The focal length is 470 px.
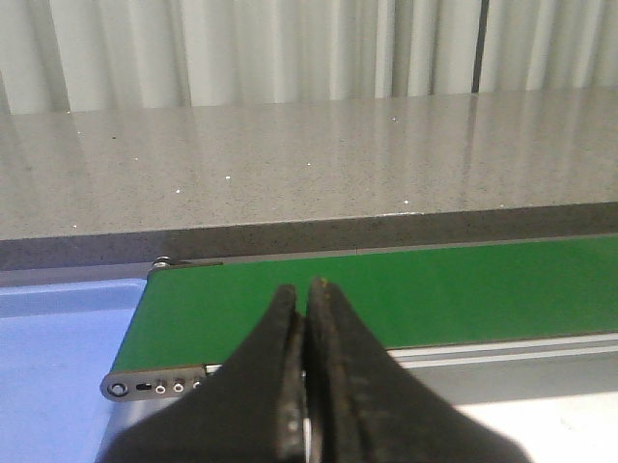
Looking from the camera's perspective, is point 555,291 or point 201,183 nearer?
point 555,291

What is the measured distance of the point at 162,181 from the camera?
0.680 m

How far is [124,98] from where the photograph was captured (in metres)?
1.136

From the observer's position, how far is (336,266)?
0.499 m

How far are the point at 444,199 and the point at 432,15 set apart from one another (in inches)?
26.66

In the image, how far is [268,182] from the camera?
0.665m

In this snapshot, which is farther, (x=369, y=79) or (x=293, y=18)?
(x=369, y=79)

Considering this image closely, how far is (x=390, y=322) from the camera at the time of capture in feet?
1.362

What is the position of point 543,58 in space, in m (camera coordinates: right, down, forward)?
(0.555, -0.361, 1.135)

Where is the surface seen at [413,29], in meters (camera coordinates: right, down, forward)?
(0.241, -0.420, 1.106)

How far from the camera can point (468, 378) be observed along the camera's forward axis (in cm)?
44.8

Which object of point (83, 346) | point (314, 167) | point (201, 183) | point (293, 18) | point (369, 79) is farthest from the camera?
point (369, 79)

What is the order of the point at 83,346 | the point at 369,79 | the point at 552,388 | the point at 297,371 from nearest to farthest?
the point at 297,371 → the point at 552,388 → the point at 83,346 → the point at 369,79

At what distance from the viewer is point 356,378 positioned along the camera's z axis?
0.072 m

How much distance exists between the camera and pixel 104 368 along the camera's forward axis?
471 millimetres

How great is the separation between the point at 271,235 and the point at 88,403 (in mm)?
245

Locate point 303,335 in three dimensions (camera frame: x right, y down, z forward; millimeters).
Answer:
(-1, 29, 111)

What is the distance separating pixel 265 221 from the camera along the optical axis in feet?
1.804

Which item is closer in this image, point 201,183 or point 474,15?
point 201,183

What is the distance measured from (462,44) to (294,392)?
118.1 centimetres

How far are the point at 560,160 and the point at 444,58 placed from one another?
539mm

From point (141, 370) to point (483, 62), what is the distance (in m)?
1.060

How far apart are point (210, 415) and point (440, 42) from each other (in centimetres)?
120.6
